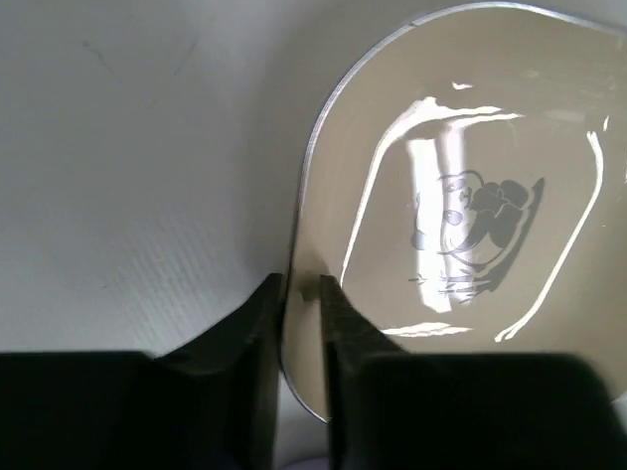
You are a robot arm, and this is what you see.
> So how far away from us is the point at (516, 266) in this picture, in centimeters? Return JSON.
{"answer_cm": 16.4}
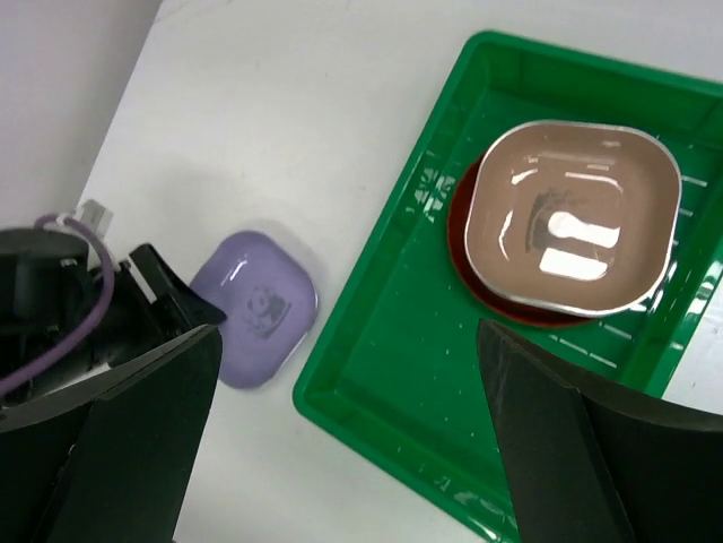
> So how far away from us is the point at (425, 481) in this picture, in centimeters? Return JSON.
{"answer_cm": 34.2}
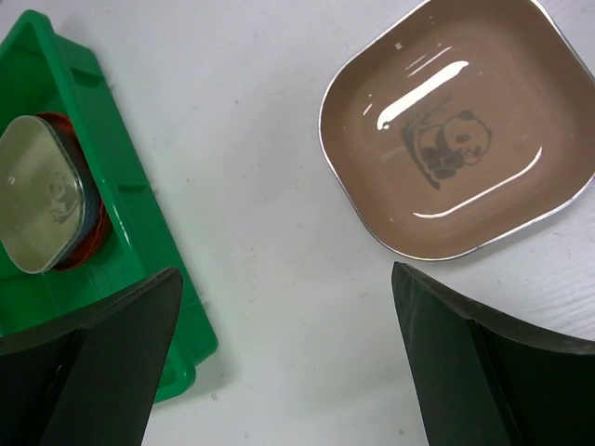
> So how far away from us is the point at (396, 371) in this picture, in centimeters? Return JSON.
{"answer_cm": 27.6}
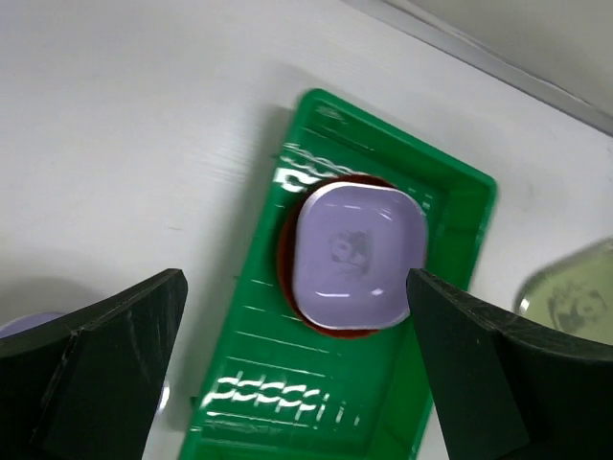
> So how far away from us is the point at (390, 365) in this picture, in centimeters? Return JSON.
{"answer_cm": 44.3}
